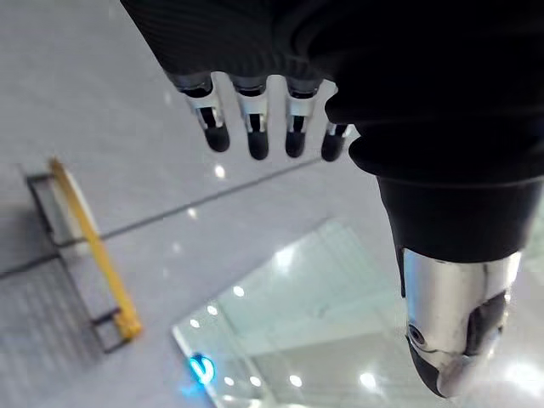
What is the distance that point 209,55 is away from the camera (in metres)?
0.085

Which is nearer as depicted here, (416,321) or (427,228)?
(427,228)

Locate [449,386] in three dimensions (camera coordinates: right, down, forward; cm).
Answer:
(10.7, 11.0, 16.0)

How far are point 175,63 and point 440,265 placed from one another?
12.4 cm

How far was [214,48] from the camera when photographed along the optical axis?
0.081 m

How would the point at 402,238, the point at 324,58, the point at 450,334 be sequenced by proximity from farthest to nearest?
the point at 450,334, the point at 402,238, the point at 324,58

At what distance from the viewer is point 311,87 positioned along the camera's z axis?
16.0cm

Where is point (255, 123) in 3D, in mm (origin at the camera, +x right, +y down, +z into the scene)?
(-14, -52, 150)

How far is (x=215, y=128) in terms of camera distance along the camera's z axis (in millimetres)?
146

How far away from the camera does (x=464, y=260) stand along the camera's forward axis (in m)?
0.092

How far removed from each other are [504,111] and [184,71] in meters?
0.100

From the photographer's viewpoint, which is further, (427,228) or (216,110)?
(216,110)

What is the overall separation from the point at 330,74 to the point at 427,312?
5.25 inches

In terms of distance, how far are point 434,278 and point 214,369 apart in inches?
18.80

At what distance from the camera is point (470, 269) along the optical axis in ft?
0.323

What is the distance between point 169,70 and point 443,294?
15.7cm

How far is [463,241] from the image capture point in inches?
3.36

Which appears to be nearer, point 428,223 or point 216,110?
point 428,223

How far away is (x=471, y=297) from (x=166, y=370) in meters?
0.480

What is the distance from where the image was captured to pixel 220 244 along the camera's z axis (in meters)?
0.591

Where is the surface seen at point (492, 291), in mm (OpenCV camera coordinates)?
(100, 37, 119)

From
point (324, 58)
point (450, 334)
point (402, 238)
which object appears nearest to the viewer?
point (324, 58)

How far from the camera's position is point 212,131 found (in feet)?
0.483
